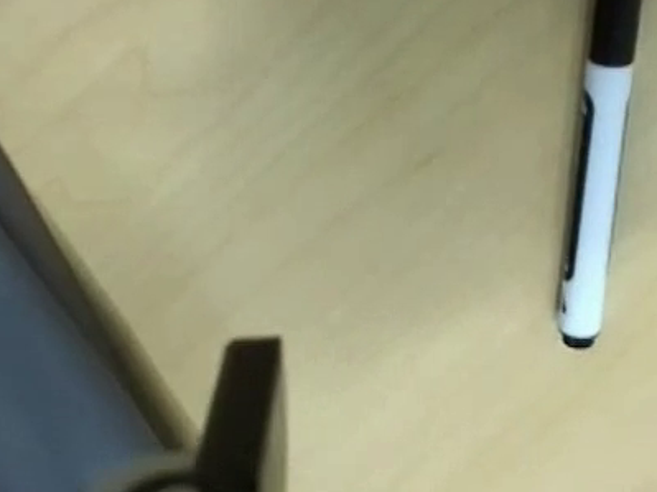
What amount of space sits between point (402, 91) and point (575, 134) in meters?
0.042

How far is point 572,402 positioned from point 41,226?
150 mm

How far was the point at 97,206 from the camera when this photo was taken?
0.330 metres

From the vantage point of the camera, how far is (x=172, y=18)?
296mm

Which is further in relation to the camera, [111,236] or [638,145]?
[111,236]

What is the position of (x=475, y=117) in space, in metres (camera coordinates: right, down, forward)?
(0.035, -0.031, 0.286)

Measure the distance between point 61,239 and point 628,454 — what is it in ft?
0.545

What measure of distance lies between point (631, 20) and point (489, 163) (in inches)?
2.05

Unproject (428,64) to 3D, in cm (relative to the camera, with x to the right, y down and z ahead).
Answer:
(2.4, -4.3, 28.3)

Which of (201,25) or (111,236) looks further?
(111,236)

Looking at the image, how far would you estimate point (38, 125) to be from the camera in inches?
12.70

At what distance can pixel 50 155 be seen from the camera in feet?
1.070

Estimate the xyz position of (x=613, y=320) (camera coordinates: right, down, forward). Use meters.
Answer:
(0.072, 0.019, 0.304)

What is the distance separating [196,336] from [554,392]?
3.99 inches

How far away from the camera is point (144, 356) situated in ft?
1.157

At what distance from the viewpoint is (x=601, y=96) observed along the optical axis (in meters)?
0.266

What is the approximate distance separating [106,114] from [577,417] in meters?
0.148

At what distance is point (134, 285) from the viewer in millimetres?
341

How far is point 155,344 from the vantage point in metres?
0.350

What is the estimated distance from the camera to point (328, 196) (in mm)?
309
